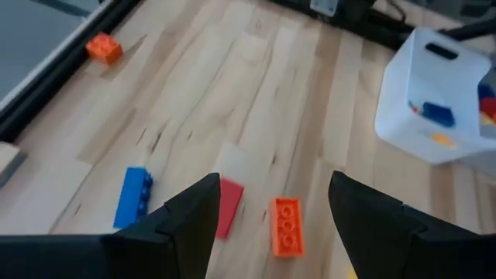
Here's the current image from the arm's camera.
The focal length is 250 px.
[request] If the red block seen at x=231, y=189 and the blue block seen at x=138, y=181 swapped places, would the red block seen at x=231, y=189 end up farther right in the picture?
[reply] no
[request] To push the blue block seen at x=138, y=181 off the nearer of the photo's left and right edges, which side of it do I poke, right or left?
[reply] right
